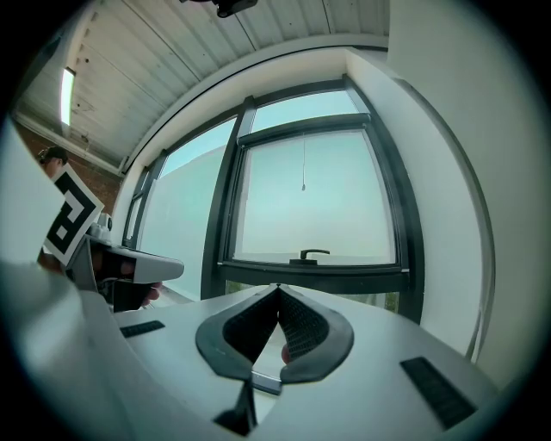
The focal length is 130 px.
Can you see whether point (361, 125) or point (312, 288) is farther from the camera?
Point (361, 125).
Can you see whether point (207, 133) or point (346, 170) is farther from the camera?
Point (207, 133).
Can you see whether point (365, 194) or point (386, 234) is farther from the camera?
Point (365, 194).
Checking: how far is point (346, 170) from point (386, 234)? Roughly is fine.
Roughly 37 cm.
